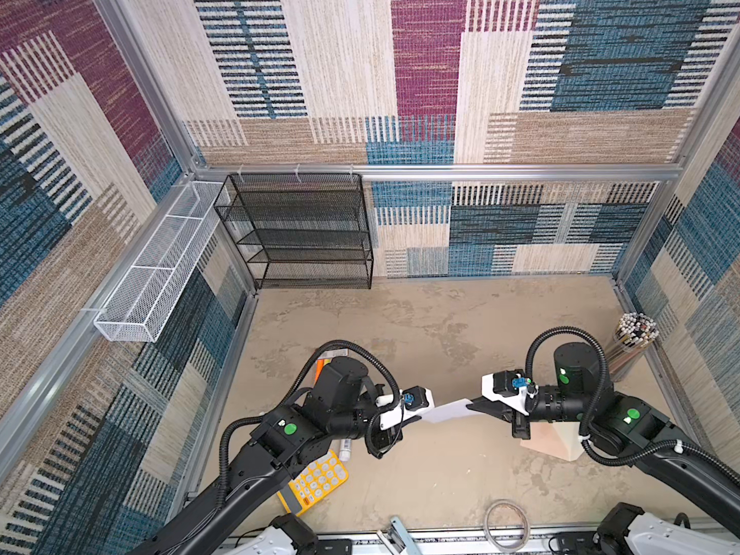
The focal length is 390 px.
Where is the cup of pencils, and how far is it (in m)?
(635, 331), 0.862 m
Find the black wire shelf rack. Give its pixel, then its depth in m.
(291, 230), 1.117 m
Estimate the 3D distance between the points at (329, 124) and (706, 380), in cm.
105.6
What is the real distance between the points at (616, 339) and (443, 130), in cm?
63.2
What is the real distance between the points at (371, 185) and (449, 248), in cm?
31.0
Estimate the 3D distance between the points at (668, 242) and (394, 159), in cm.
75.4
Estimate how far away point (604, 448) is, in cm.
53.1
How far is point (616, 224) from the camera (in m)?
1.117
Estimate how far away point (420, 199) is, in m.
1.051
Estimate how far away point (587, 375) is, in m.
0.527
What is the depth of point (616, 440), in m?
0.513
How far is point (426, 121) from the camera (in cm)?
87.8
